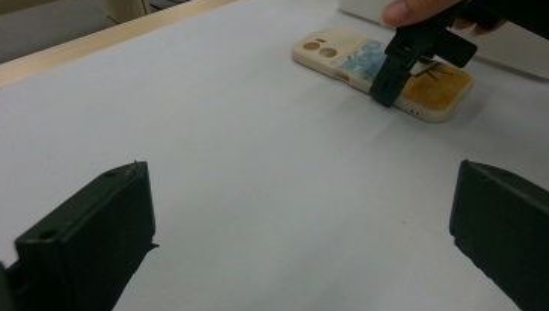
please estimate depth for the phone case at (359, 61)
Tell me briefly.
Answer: I'd say 32.7 cm.
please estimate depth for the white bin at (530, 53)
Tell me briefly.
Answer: 30.5 cm.
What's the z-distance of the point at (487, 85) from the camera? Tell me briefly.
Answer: Roughly 31.7 cm from the viewpoint.
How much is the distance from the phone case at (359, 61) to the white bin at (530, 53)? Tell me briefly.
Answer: Close to 15.8 cm.
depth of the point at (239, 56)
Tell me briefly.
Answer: 35.7 cm from the camera.
